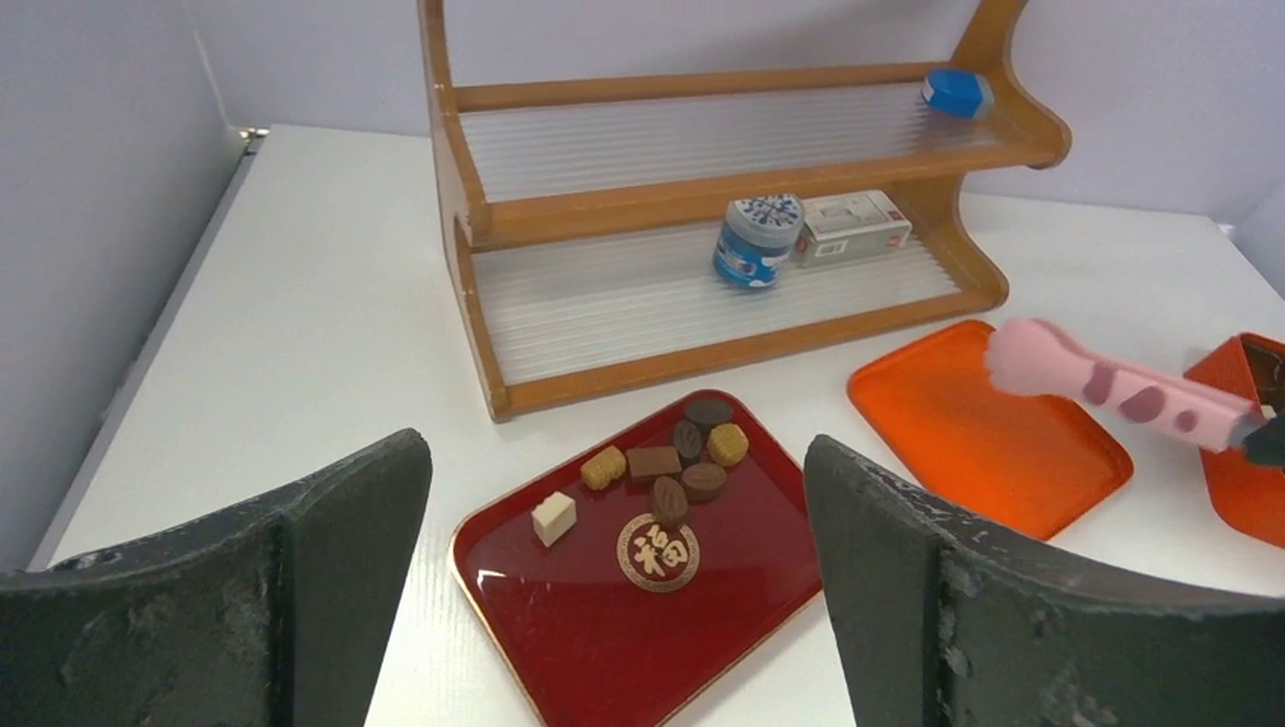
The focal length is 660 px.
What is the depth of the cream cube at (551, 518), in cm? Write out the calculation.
Actual size ≈ 3.0 cm
Endpoints: (536, 532), (573, 500)
Size in the image = √((573 - 536)² + (532 - 500)²) = 49 px
Distance = focal length · actual size / size in the image = 660 · 3.0 / 49 = 40.4 cm
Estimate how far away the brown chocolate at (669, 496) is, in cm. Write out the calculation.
Actual size ≈ 3.3 cm
Endpoints: (669, 477), (669, 526)
Size in the image = 526 - 477 = 49 px
Distance = focal length · actual size / size in the image = 660 · 3.3 / 49 = 44.4 cm
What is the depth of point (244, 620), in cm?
8.0
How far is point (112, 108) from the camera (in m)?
0.47
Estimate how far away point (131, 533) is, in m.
0.40
